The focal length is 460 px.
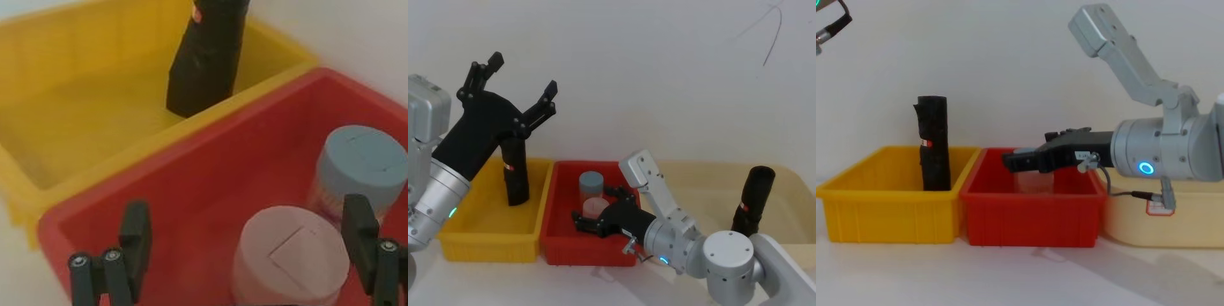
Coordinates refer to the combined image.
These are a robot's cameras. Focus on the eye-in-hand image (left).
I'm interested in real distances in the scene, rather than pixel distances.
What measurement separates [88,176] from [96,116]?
146mm

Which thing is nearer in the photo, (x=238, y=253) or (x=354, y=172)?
(x=238, y=253)

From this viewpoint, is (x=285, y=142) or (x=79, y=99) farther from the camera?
(x=79, y=99)

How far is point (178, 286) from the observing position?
26.9cm

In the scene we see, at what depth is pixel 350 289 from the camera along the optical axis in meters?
0.271

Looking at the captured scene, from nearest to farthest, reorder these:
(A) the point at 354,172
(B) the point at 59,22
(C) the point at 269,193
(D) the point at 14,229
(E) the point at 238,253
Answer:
(E) the point at 238,253, (A) the point at 354,172, (D) the point at 14,229, (C) the point at 269,193, (B) the point at 59,22

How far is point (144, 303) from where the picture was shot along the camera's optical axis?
262 mm

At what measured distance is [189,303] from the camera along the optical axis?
0.263 m

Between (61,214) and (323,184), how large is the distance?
0.449 ft

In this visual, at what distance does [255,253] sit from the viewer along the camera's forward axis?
0.191 m

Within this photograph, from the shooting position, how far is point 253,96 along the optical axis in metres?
0.295

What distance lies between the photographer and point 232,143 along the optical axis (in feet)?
0.923

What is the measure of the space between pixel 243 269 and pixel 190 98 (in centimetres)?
18.8

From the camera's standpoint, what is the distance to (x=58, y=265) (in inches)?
7.87

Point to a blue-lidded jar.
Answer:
(364, 167)

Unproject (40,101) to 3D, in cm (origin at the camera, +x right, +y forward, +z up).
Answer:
(-13.2, 37.4, 4.3)

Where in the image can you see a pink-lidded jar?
(290, 257)

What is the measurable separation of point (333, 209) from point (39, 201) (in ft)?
0.497

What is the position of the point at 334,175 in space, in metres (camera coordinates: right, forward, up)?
(0.069, 0.238, -0.011)
